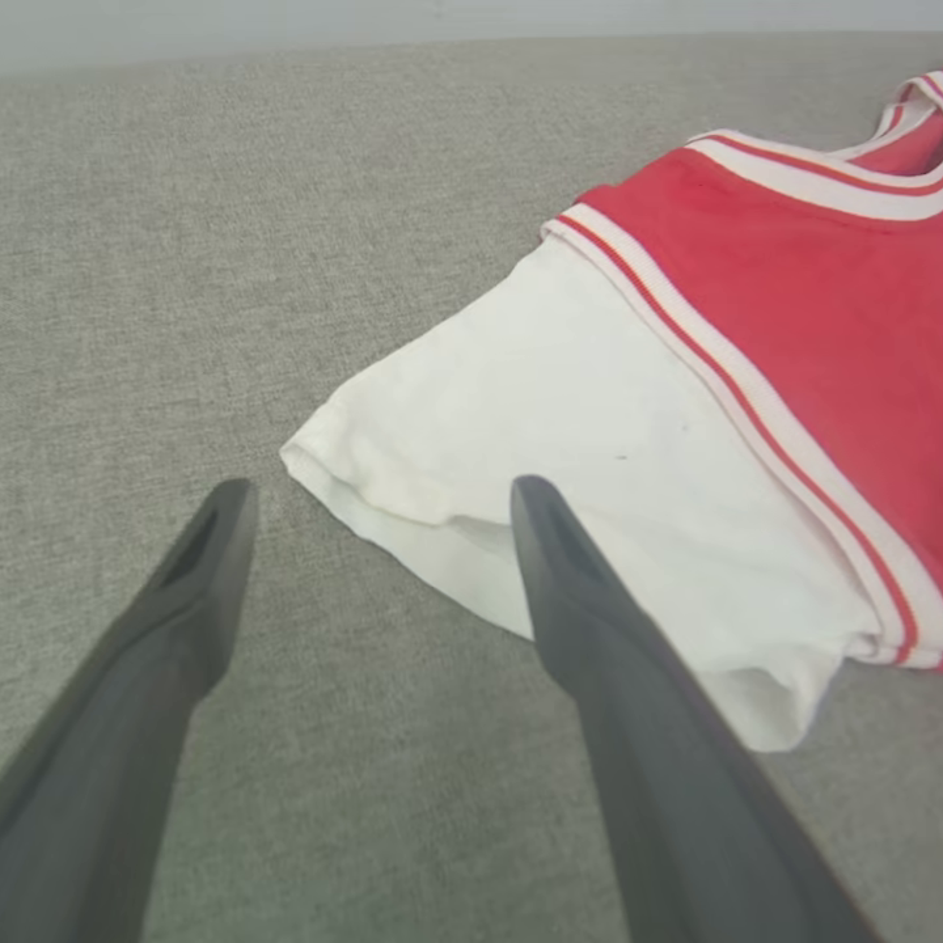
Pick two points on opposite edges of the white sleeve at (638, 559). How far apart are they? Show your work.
True size ~ 13.3 cm
Edge pixels: (413, 342), (809, 724)
Apparent size = sqrt((809 - 413)**2 + (724 - 342)**2) = 550 px
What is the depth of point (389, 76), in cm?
27.5
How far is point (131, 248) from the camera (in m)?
0.20
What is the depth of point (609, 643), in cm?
7.3
